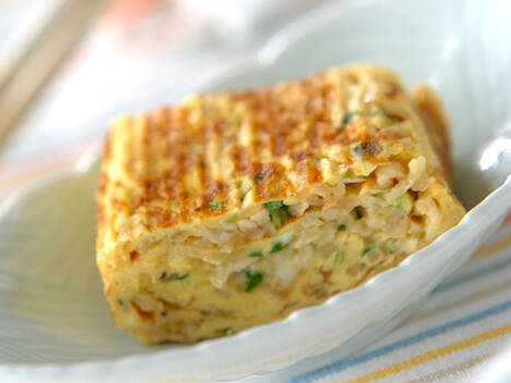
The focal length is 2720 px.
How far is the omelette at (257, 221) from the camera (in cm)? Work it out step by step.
Edges: (95, 240), (449, 168)
Real span ≈ 7.6 cm
Span in pixels = sqrt((449 - 95)^2 + (240 - 168)^2) = 361 px
Distance from the camera = focal length * real span / span in pixels = 2720 * 7.6 / 361 = 57.3 cm
